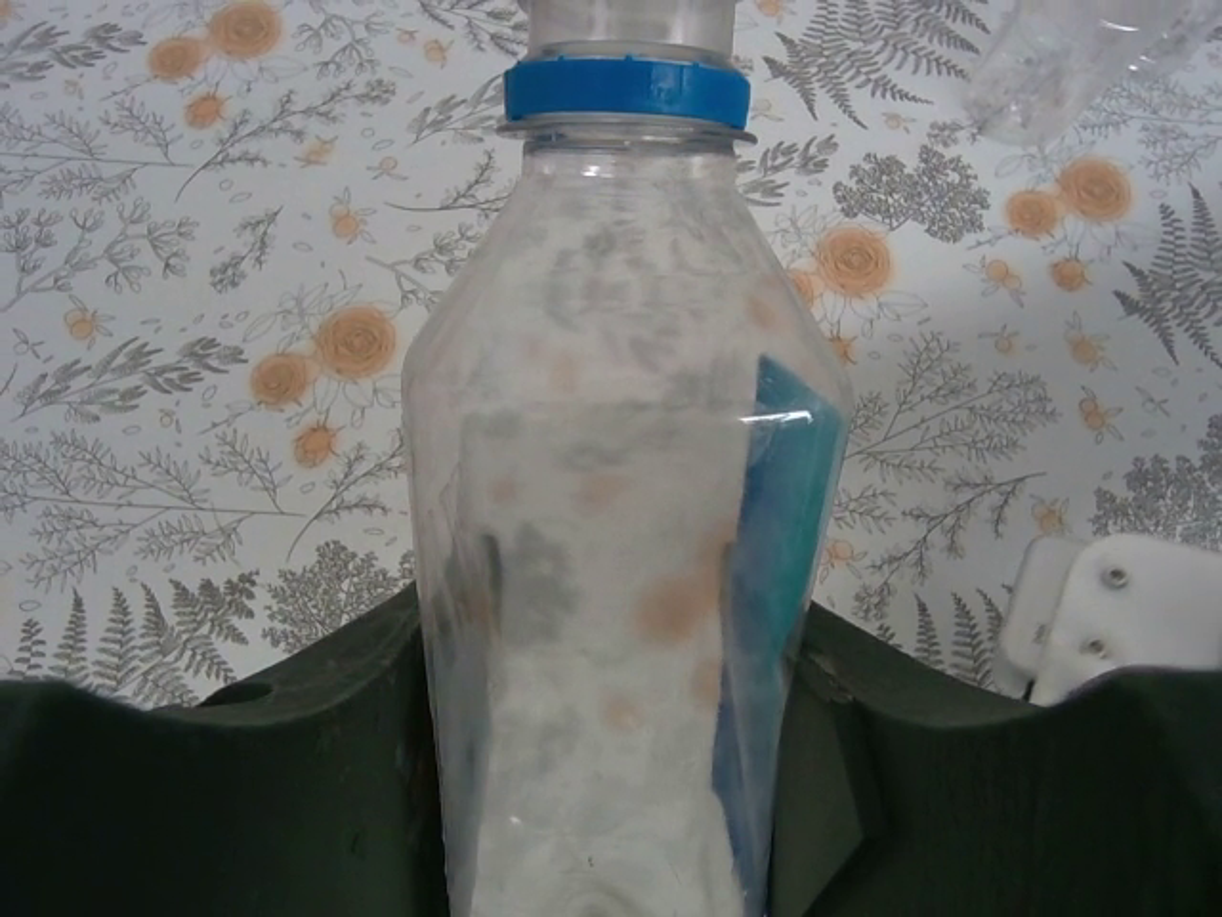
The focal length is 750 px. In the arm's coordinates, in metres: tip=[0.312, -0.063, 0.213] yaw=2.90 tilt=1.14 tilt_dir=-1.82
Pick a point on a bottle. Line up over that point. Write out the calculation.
Bottle: pixel (625, 390)
Spot straight below the gripper: (610, 554)
Gap right in the picture ≈ 0.001 m
Gap up in the picture ≈ 0.005 m
Picture right, in the arm's axes = (cos(yaw), sin(yaw)) = (cos(2.90), sin(2.90)) = (-0.971, 0.239)
Picture up, in the arm's axes = (-sin(yaw), cos(yaw)) = (-0.239, -0.971)
Move = gap right × picture right + gap up × picture up = 0.001 × (-0.971, 0.239) + 0.005 × (-0.239, -0.971) = (-0.002, -0.005) m
New position = tip + move = (0.312, -0.063) + (-0.002, -0.005) = (0.310, -0.068) m
Distance to move = √((-0.002)² + (-0.005)²) = 0.005 m
Lined up before moving (within 0.02 m)? 0.005 < 0.02, so yes
